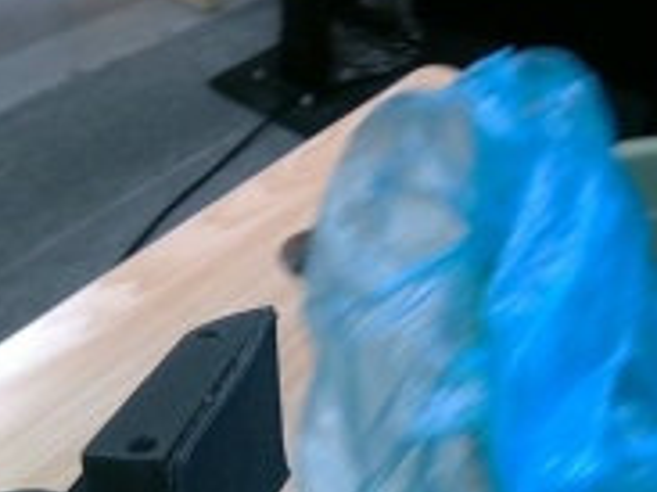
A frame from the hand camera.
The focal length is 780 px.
The spot at pixel [321, 256] has a depth from the camera of 24 centimeters.
The depth of the spot at pixel [109, 238] exceeds that of the bag at [529, 429] by 131 centimeters.
The spot at pixel [41, 325] appears at a camera distance of 47 centimeters.
Between the spot at pixel [626, 163] and the spot at pixel [231, 350], the greater distance from the camera belongs to the spot at pixel [626, 163].
